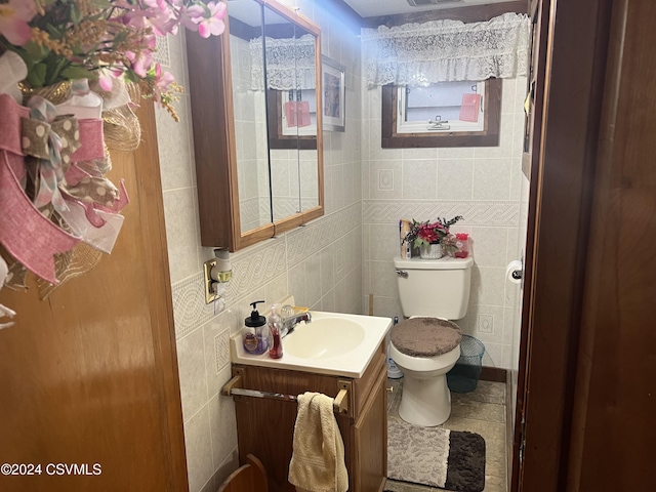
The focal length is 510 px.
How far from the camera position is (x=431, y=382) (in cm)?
275

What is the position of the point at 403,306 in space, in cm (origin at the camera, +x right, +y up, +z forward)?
(47, -38, 315)

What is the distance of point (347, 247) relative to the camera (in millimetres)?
2996

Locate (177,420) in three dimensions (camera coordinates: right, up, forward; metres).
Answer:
(-0.41, -0.48, 1.39)

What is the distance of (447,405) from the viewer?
2.85 meters

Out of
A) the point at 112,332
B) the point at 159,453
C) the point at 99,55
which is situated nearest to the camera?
the point at 99,55

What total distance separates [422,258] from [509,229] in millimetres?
545

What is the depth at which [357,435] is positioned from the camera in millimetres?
1708

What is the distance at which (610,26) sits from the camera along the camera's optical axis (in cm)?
65

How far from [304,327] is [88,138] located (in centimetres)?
150

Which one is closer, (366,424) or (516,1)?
(366,424)

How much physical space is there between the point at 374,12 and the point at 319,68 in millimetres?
997

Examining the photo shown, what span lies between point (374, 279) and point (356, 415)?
5.69 ft

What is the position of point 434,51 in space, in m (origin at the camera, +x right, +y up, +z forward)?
(0.62, 1.13, 2.94)

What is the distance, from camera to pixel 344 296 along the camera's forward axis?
2.97 metres

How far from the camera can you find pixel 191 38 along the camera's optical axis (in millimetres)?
1394

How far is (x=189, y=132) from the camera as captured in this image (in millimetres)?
1435

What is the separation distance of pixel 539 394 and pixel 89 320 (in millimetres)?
847

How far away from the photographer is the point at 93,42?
54 cm

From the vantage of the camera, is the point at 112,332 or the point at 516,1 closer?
the point at 112,332

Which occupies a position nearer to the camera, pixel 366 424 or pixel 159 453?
pixel 159 453

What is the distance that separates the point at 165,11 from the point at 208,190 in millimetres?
896

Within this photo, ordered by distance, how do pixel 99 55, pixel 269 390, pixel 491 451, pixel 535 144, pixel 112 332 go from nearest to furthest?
1. pixel 99 55
2. pixel 535 144
3. pixel 112 332
4. pixel 269 390
5. pixel 491 451
